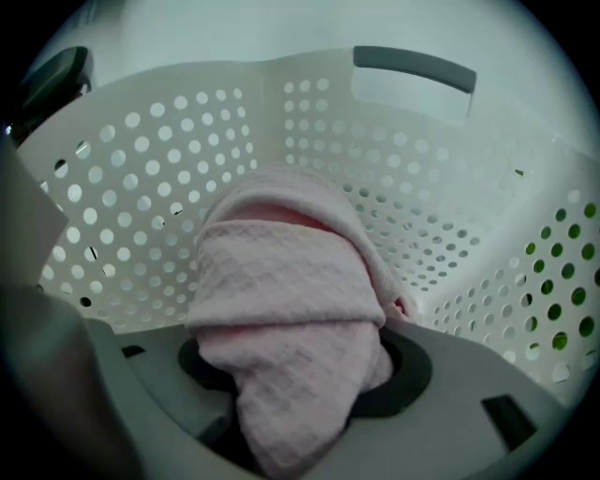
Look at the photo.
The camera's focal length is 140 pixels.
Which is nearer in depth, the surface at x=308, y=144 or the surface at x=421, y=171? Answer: The surface at x=421, y=171.
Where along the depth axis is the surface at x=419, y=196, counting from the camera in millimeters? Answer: 263 millimetres, roughly.
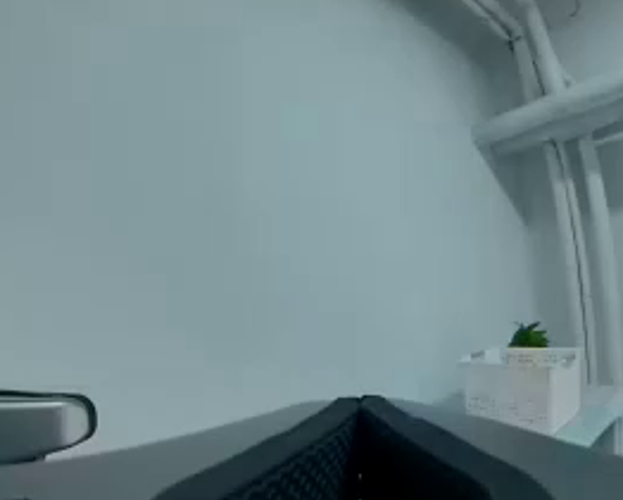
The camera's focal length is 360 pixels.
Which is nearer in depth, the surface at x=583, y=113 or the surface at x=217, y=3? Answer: The surface at x=217, y=3.
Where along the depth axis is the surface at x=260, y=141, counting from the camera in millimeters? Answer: 1099 millimetres, roughly.
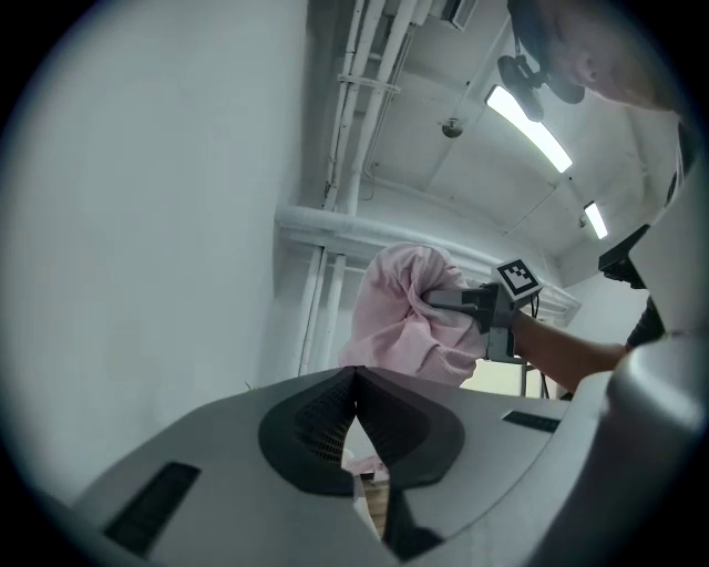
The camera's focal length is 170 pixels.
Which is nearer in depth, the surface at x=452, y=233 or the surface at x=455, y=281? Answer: The surface at x=455, y=281.
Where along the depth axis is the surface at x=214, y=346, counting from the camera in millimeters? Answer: 583 millimetres, roughly.
